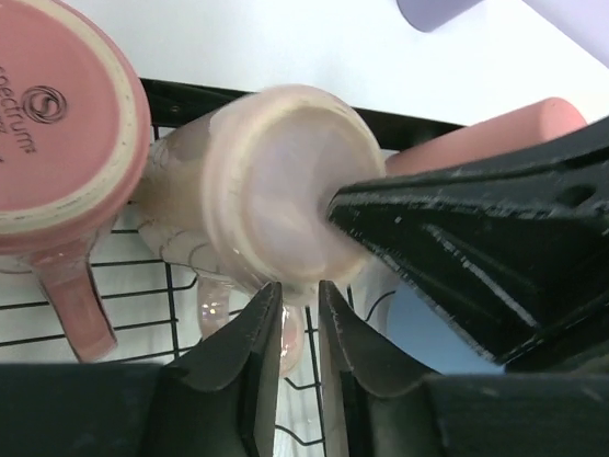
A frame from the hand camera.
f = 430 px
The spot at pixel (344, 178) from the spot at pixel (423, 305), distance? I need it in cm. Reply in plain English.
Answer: Around 16 cm, point to point.
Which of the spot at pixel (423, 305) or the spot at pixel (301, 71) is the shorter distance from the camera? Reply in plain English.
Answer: the spot at pixel (423, 305)
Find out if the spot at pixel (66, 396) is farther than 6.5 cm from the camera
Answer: No.
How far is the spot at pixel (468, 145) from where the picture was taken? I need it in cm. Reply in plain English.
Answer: Its depth is about 28 cm.
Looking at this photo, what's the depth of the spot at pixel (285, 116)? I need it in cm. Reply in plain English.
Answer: It's about 16 cm away.
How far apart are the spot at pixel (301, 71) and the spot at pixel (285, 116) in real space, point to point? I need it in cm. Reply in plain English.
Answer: It's about 22 cm.
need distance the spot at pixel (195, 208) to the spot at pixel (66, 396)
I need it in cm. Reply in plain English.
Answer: About 13 cm.
